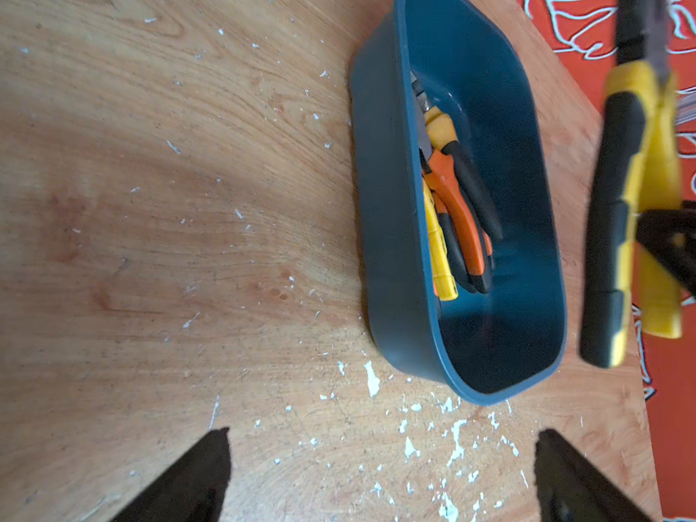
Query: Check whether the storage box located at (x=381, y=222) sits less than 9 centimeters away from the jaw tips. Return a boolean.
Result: False
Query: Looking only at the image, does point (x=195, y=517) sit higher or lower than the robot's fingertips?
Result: Lower
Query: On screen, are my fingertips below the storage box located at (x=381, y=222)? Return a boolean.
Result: True
